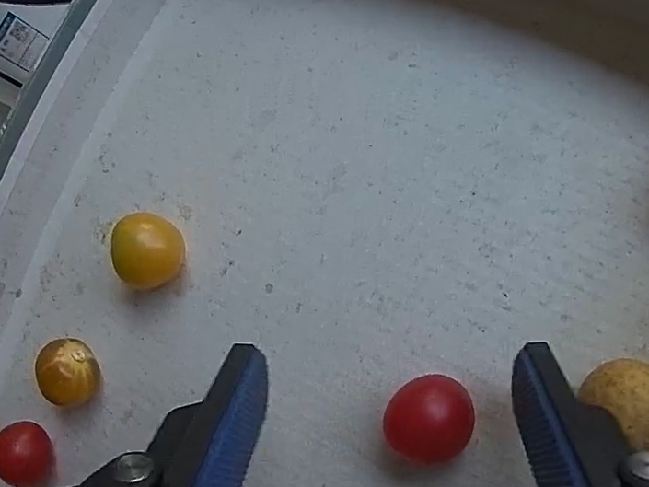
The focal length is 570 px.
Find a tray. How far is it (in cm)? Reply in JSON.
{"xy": [403, 108], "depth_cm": 15.6}
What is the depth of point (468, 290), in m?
0.141
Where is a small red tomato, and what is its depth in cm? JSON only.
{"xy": [429, 415], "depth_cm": 12.1}
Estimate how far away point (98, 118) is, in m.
0.183
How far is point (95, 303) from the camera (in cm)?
16.5
